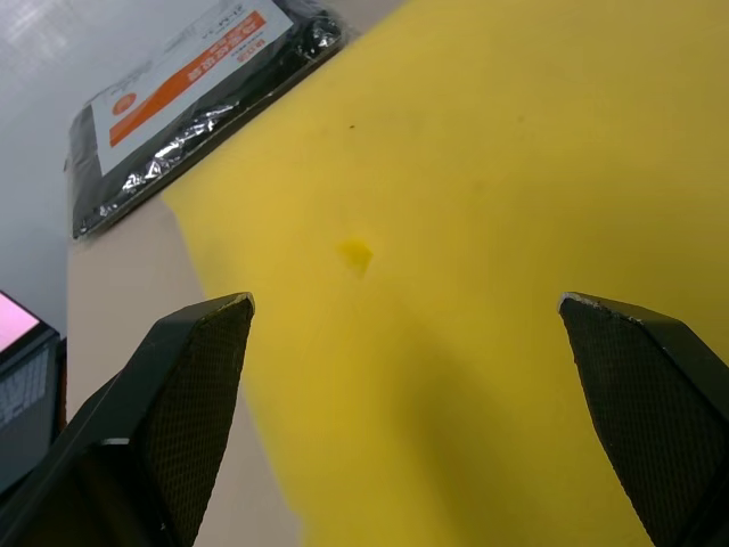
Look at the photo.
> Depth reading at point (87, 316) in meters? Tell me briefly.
Approximately 0.32 meters.
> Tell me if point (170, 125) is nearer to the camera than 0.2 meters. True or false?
False.
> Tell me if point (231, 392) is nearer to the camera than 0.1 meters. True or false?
True.
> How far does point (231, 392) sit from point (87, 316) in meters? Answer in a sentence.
They're about 0.28 meters apart.
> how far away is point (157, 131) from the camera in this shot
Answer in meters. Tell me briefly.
Close to 0.38 meters.
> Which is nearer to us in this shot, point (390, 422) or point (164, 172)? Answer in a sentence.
Point (390, 422) is closer to the camera.
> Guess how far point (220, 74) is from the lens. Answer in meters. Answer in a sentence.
I'd say 0.39 meters.
